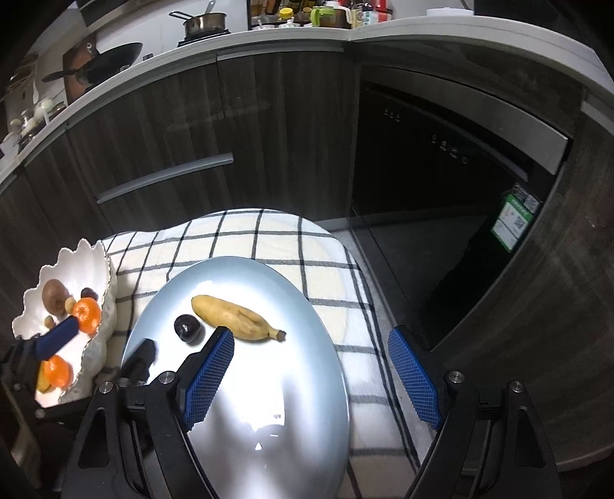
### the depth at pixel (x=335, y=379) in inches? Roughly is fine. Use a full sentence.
The estimated depth of pixel (x=335, y=379) from the camera is 7 inches.

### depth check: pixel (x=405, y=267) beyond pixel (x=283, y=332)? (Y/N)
Y.

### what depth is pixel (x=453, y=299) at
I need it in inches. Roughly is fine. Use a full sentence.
Pixel (x=453, y=299) sits 15 inches from the camera.

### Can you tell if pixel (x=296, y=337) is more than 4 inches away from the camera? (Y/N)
Y.

